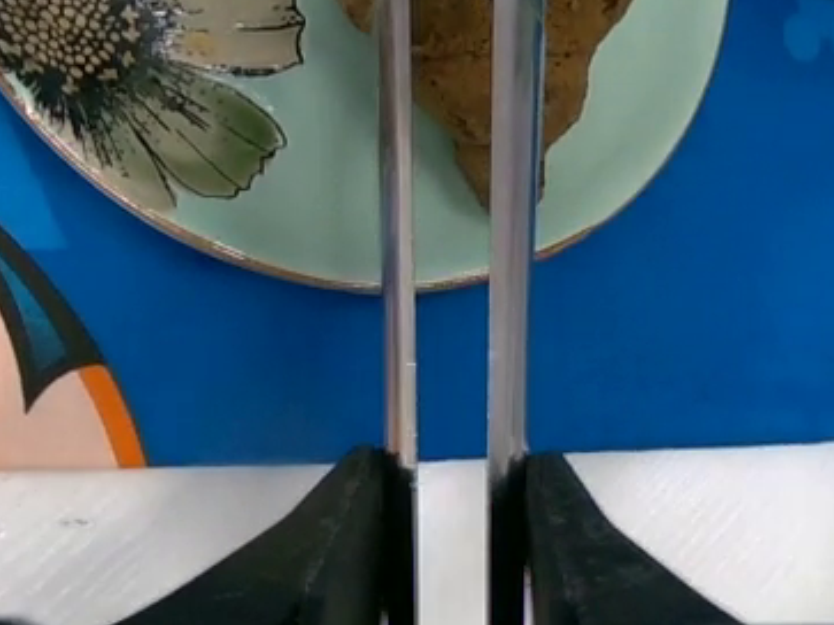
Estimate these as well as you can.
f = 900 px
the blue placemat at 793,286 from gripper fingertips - 7 inches
